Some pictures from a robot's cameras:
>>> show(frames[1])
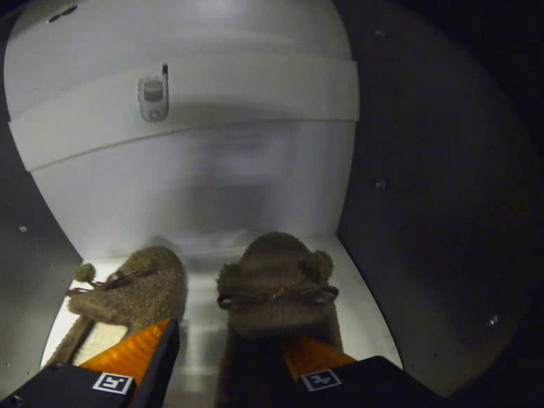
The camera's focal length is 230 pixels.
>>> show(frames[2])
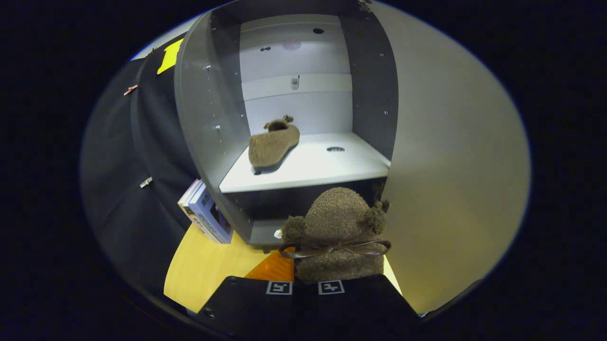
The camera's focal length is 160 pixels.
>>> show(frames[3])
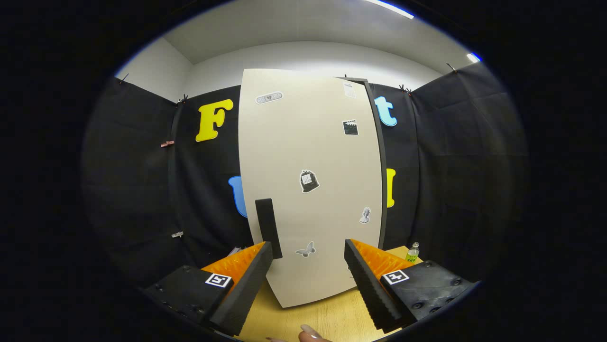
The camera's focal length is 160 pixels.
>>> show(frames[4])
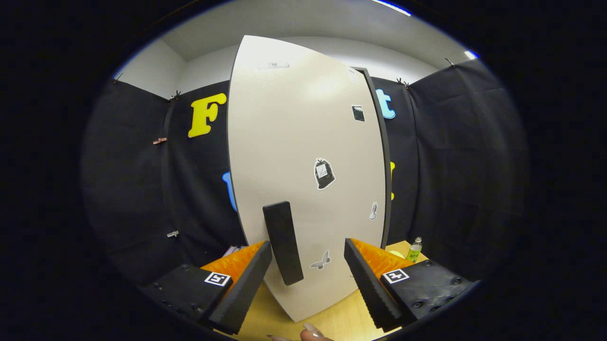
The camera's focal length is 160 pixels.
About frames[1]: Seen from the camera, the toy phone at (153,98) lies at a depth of 144 millimeters.
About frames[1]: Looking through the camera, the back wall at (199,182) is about 197 millimeters away.
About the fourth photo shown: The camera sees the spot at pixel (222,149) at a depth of 750 millimeters.
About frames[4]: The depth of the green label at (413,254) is 466 millimeters.
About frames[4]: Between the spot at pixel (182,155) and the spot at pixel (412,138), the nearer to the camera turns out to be the spot at pixel (182,155).
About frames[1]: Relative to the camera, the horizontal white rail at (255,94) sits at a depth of 162 millimeters.
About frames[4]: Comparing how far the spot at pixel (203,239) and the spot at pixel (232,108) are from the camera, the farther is the spot at pixel (203,239).
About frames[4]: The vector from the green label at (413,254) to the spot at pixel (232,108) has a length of 778 millimeters.
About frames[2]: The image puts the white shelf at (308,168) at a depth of 302 millimeters.
